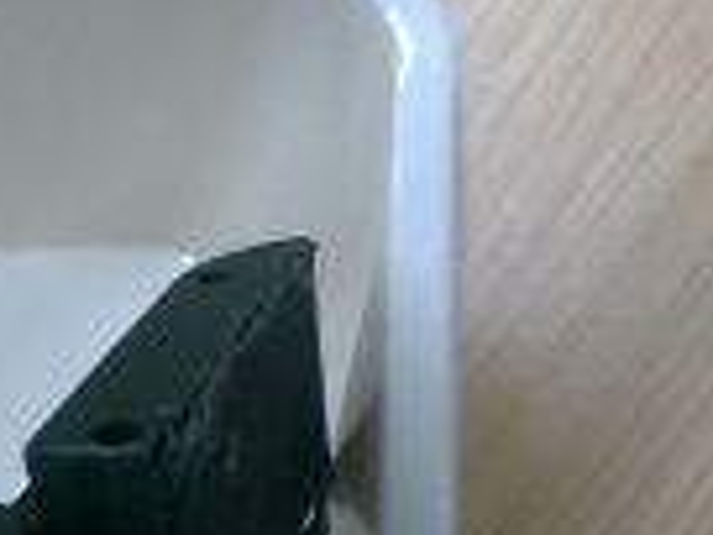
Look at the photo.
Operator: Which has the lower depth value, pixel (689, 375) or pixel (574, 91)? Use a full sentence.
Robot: Between pixel (574, 91) and pixel (689, 375), the nearer to the camera turns out to be pixel (689, 375).
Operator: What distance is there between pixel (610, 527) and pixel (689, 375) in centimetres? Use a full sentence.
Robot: Pixel (610, 527) and pixel (689, 375) are 2 cm apart.
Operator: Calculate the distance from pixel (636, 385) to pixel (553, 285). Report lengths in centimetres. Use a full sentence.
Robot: Pixel (636, 385) and pixel (553, 285) are 2 cm apart.
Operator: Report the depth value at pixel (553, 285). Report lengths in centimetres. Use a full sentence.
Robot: Pixel (553, 285) sits 16 cm from the camera.
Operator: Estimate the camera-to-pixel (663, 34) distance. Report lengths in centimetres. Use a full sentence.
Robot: Relative to the camera, pixel (663, 34) sits at a depth of 17 cm.
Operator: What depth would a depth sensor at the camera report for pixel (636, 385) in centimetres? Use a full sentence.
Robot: The camera is separated from pixel (636, 385) by 15 cm.
